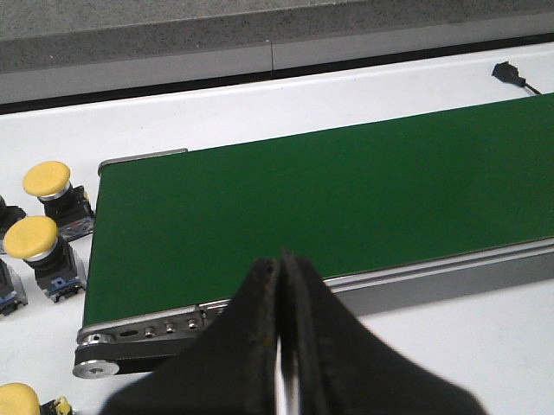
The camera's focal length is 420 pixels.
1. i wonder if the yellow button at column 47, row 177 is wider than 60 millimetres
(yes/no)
No.
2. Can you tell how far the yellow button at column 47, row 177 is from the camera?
Approx. 0.361 metres.
